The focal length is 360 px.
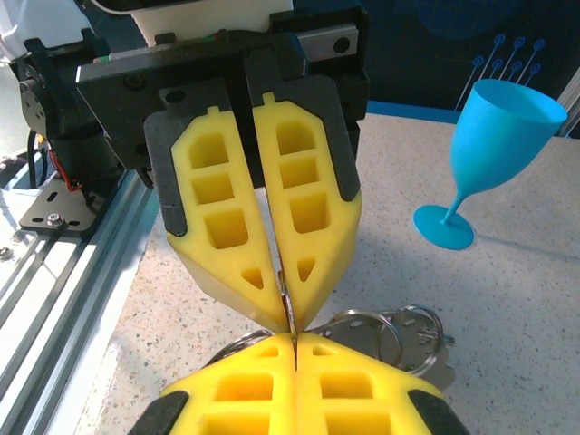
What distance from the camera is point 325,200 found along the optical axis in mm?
99

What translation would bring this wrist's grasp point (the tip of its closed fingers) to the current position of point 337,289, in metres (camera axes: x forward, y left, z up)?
(0.255, -0.044, -0.032)

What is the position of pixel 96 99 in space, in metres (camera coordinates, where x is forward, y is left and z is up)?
(0.111, 0.061, 0.038)

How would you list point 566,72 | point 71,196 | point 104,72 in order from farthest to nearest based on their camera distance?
point 566,72
point 71,196
point 104,72

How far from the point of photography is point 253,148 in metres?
0.139

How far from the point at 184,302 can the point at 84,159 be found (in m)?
0.185

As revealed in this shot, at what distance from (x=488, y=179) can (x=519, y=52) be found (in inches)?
17.27

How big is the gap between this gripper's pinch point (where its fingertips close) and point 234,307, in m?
0.022

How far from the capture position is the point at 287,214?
3.77 inches

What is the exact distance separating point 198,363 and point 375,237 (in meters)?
0.233

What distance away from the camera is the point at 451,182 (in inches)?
19.88

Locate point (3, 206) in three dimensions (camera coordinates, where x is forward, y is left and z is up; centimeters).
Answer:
(36.6, 30.1, 1.6)

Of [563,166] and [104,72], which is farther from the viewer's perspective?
[563,166]

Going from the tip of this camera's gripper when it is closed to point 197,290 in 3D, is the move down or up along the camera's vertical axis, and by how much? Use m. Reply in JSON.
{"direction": "down", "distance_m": 0.029}

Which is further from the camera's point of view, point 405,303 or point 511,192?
point 511,192

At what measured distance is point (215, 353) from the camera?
287 millimetres

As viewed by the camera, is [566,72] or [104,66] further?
[566,72]

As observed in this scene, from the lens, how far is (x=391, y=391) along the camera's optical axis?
2.48 inches

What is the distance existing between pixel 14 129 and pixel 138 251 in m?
0.290

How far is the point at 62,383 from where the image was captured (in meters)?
0.258

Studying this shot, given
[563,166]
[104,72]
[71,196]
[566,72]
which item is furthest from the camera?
[566,72]

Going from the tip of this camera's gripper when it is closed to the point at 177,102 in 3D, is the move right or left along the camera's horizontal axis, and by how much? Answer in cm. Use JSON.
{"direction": "left", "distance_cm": 3.9}

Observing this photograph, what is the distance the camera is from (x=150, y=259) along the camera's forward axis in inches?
13.59

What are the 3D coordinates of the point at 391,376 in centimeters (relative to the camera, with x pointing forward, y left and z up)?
(6.8, -1.9, -3.0)

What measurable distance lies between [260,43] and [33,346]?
0.294 m

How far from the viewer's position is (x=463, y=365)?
308 mm

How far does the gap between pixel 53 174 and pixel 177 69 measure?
0.381 m
